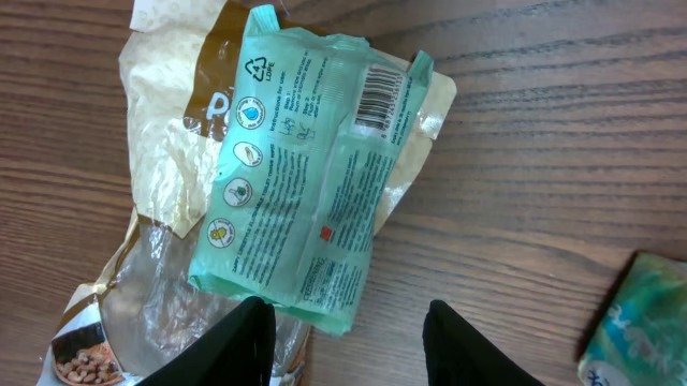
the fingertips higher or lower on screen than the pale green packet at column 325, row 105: lower
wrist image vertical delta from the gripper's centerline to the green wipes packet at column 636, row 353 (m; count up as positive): -0.052
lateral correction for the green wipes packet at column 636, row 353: right
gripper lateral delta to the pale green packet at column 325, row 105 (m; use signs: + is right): -0.007
